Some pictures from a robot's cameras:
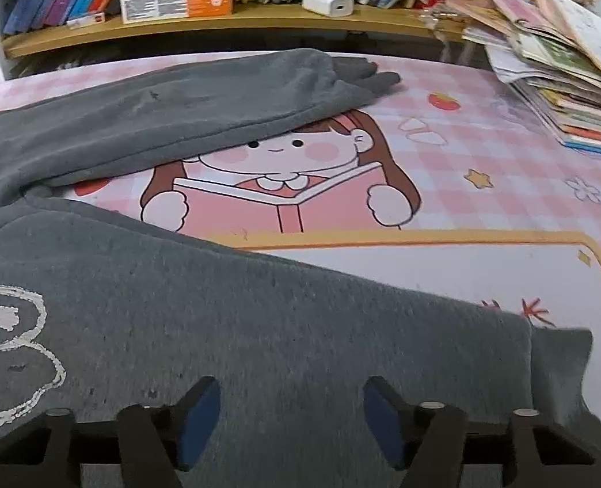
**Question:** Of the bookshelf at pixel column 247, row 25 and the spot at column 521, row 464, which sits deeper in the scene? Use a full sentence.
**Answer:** For the bookshelf at pixel column 247, row 25 versus the spot at column 521, row 464, the deeper object is the bookshelf at pixel column 247, row 25.

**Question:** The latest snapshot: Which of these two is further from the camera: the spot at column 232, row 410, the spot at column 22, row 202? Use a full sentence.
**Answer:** Between the spot at column 232, row 410 and the spot at column 22, row 202, the object deeper in the scene is the spot at column 22, row 202.

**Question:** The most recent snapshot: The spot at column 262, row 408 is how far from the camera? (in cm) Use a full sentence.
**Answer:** The distance from the camera to the spot at column 262, row 408 comes out to 18.6 centimeters.

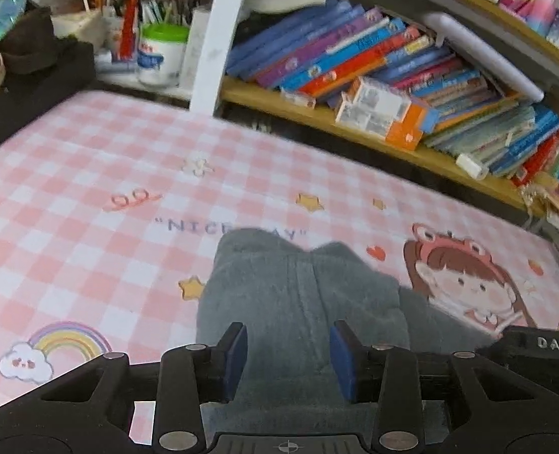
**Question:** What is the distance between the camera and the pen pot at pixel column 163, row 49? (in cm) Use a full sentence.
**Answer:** The pen pot at pixel column 163, row 49 sits 54.7 centimeters from the camera.

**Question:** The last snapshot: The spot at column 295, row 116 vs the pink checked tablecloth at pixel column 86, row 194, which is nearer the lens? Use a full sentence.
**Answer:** Measured from the camera, the closer of the spot at column 295, row 116 and the pink checked tablecloth at pixel column 86, row 194 is the pink checked tablecloth at pixel column 86, row 194.

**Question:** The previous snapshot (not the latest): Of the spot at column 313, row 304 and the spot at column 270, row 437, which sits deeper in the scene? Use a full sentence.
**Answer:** Of the spot at column 313, row 304 and the spot at column 270, row 437, the one farther from the camera is the spot at column 313, row 304.

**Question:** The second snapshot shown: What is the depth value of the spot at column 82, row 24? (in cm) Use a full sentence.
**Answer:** In camera coordinates, the spot at column 82, row 24 has a depth of 53.1 centimeters.

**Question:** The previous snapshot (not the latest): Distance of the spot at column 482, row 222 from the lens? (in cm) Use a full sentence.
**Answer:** The spot at column 482, row 222 appears at a camera distance of 30.3 centimeters.

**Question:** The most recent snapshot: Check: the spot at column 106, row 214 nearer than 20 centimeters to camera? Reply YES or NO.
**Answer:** NO.

